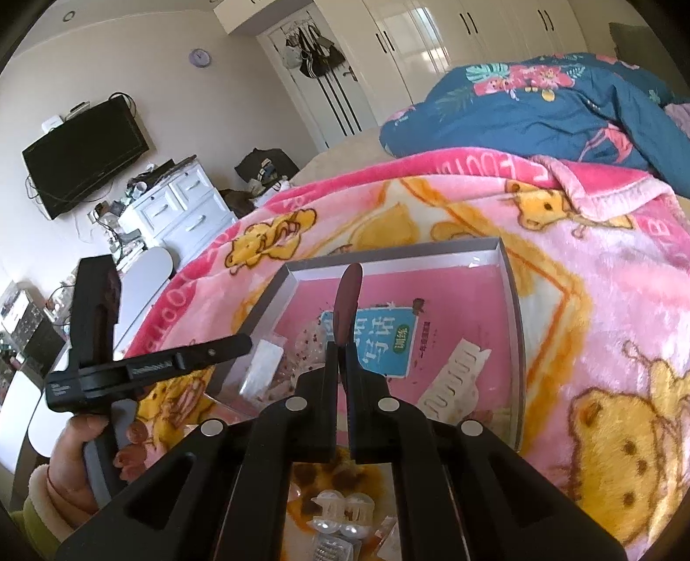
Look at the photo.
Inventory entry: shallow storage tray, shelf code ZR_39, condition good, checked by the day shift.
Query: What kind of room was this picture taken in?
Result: A bedroom
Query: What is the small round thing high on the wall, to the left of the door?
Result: It looks like a round wall clock.
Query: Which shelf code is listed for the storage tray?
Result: ZR_39
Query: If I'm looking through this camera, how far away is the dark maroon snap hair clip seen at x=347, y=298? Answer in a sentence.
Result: The z-distance from the camera to the dark maroon snap hair clip seen at x=347, y=298 is 5.0 inches.
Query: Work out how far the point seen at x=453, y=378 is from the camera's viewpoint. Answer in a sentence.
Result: The range from the camera to the point seen at x=453, y=378 is 6.8 inches.
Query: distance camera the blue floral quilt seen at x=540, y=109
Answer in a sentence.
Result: In camera coordinates, the blue floral quilt seen at x=540, y=109 has a depth of 11.9 inches.
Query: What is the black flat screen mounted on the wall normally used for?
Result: It is normally used for watching programmes and videos.
